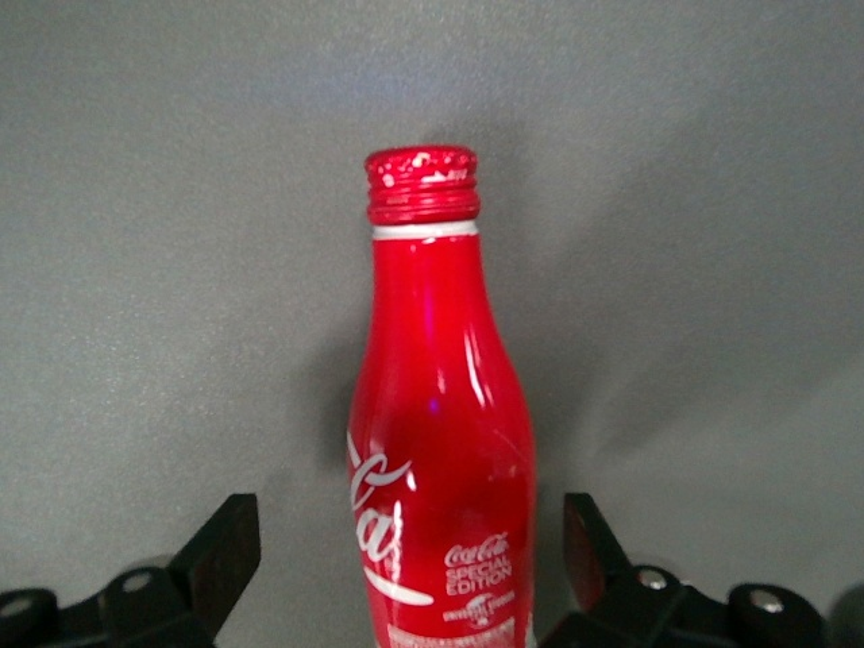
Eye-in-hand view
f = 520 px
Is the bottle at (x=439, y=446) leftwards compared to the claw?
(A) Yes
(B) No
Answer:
B
